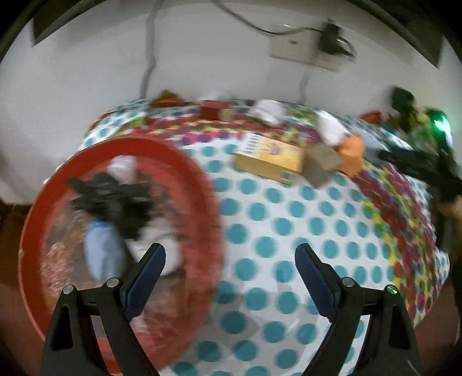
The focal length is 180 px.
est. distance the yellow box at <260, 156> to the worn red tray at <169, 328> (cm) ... 22.5
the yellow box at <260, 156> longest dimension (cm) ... 8.6
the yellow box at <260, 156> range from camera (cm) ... 22.2
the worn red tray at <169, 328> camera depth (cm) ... 13.0
